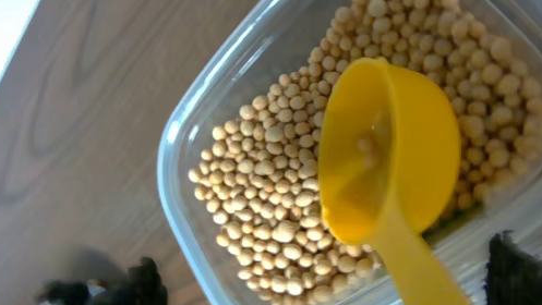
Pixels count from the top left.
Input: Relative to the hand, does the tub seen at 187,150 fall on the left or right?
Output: left
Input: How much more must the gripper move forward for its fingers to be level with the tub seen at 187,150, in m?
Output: about 0.078 m
